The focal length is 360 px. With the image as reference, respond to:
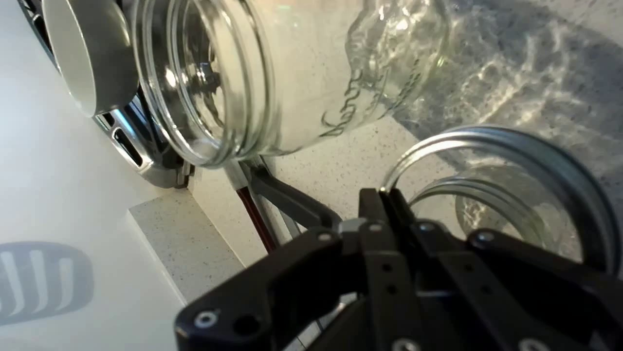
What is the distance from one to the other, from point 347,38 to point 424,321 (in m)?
0.130

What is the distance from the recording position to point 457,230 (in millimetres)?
277

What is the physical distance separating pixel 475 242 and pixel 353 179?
0.738 feet

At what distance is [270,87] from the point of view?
144 millimetres

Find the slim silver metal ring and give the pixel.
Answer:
[554, 163]

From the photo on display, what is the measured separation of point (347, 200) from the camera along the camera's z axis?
358 mm

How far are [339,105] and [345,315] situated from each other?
0.112 m

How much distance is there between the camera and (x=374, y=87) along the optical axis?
0.188 m

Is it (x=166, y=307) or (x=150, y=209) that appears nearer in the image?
(x=166, y=307)

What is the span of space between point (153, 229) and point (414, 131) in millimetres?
465

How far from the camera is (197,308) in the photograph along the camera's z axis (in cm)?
8.9

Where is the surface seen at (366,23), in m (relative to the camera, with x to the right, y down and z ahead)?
(0.026, -0.075, 0.175)

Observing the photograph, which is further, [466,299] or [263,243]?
[263,243]

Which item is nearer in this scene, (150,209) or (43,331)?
(43,331)

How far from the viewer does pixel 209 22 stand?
0.416ft

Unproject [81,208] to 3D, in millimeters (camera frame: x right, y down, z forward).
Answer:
(-375, 52, 577)

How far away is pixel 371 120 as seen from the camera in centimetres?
22.6

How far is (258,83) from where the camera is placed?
0.457 ft
